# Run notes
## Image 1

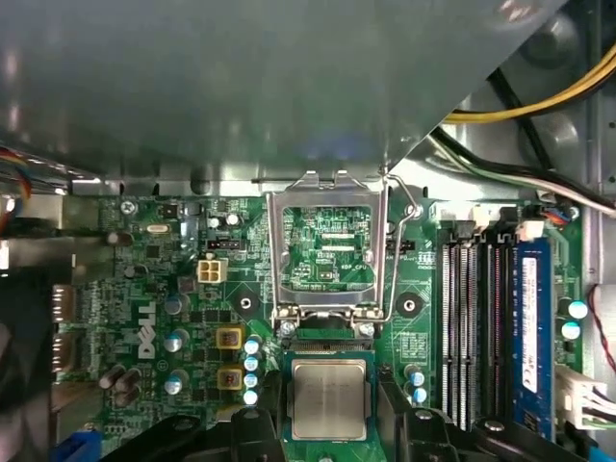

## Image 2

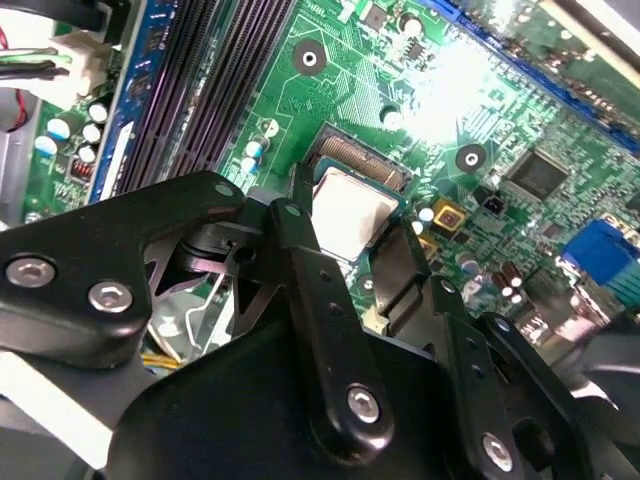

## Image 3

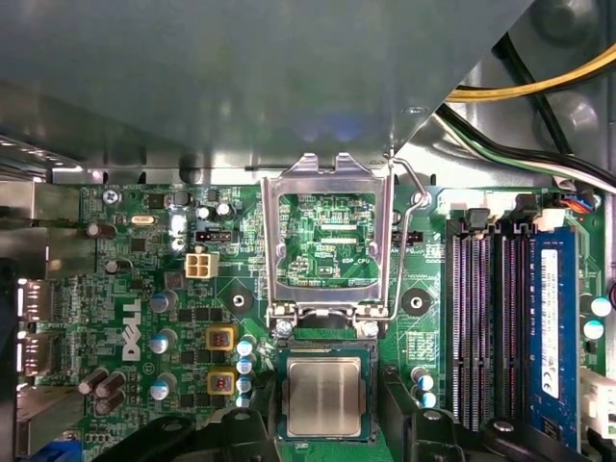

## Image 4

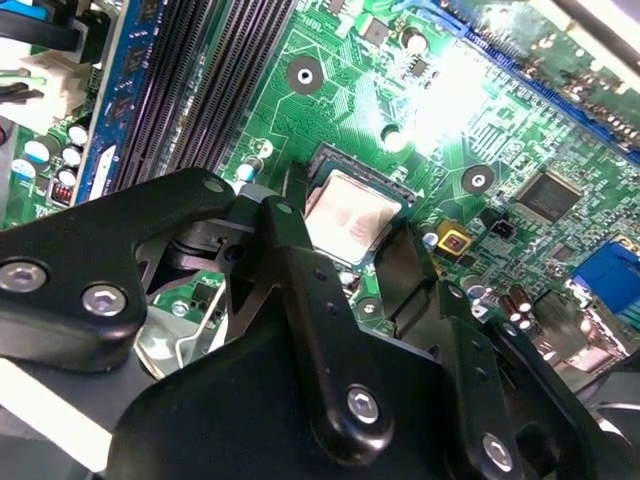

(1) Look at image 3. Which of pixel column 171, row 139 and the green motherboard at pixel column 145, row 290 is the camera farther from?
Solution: green motherboard at pixel column 145, row 290
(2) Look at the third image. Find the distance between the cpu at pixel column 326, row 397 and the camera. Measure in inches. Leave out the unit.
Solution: 6.0
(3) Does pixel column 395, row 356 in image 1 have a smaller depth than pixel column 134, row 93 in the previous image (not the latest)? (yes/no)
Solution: no
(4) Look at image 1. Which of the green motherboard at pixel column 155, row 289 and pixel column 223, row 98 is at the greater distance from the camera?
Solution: green motherboard at pixel column 155, row 289
